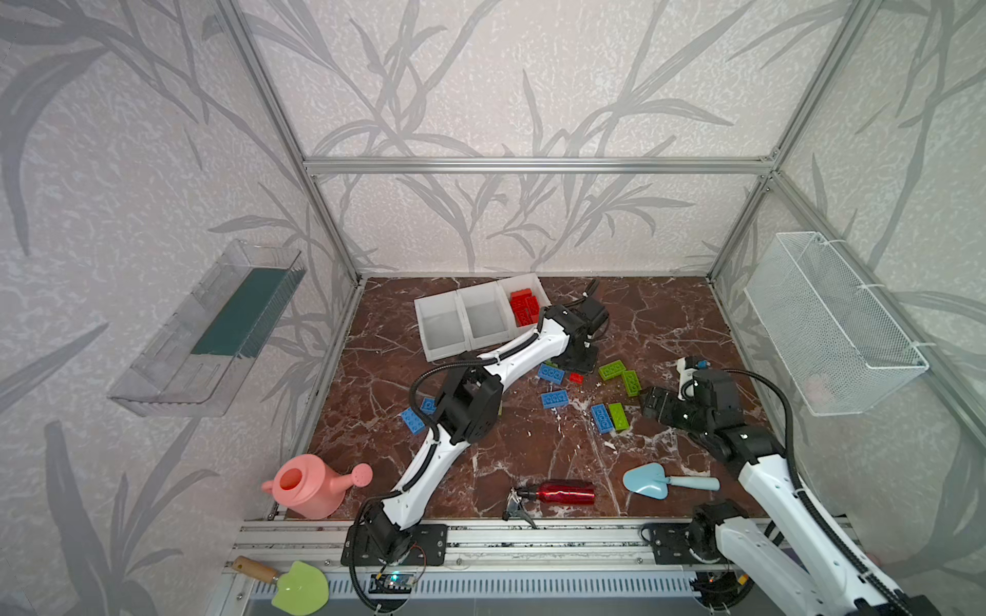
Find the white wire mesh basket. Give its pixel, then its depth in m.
(828, 350), 0.802 m
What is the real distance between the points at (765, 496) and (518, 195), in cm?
85.4
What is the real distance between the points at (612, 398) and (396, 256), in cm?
78.7
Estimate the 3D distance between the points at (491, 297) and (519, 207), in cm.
27.5
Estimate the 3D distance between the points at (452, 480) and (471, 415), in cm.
33.8
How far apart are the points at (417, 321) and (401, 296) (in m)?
0.202
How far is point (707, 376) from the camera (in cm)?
63.9
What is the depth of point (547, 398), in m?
0.935
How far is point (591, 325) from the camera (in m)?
0.775
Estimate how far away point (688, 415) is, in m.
0.689
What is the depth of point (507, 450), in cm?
87.4
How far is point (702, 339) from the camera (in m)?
1.075
